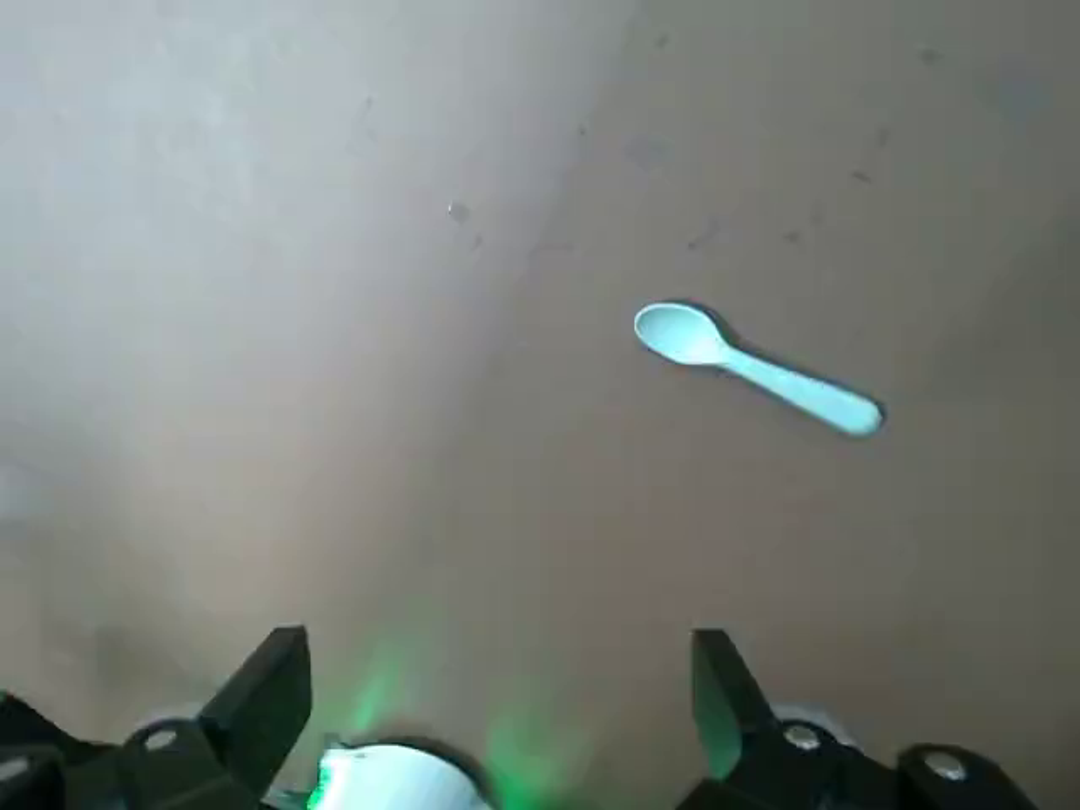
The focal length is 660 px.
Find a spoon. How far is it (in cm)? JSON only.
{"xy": [753, 368], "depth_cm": 38.9}
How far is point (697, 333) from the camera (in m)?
0.385
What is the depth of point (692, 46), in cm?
31.8
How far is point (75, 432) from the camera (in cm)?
51.1
